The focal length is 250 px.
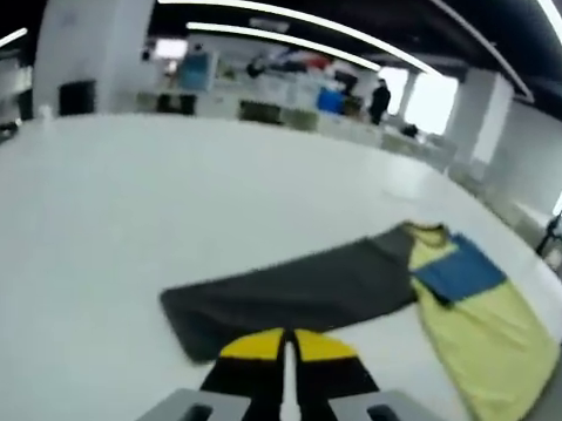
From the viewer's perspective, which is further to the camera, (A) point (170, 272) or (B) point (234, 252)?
(B) point (234, 252)

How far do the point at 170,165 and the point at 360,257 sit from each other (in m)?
0.42

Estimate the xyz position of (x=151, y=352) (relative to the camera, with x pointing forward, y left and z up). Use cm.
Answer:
(17.0, 11.3, -12.1)

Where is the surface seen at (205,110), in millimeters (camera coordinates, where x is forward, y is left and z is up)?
(2138, 700, 938)

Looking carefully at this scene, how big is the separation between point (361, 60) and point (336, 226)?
6.10m

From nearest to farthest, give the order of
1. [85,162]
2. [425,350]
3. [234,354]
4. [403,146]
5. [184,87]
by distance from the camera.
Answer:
[234,354]
[425,350]
[85,162]
[184,87]
[403,146]

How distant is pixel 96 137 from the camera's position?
1.945 feet

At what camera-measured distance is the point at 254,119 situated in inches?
126.11

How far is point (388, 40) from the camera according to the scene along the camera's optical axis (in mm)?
4047

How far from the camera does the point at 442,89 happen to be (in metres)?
4.04

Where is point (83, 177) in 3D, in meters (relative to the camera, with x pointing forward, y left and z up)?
(0.386, 0.397, 0.074)

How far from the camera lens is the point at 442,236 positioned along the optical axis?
1.586 feet

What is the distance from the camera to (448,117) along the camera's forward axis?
155.69 inches

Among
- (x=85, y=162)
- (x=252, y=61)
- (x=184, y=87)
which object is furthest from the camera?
(x=252, y=61)

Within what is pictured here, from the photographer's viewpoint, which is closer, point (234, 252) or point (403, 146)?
point (234, 252)

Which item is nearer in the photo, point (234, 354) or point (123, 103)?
point (234, 354)

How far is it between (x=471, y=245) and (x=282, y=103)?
7.209 ft

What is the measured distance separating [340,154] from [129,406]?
0.91 metres

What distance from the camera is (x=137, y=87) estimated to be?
193.4 cm

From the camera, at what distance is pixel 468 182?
2.91 m

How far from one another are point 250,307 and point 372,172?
2.247ft

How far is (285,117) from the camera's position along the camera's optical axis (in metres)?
3.42

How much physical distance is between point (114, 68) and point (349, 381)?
287.4 centimetres
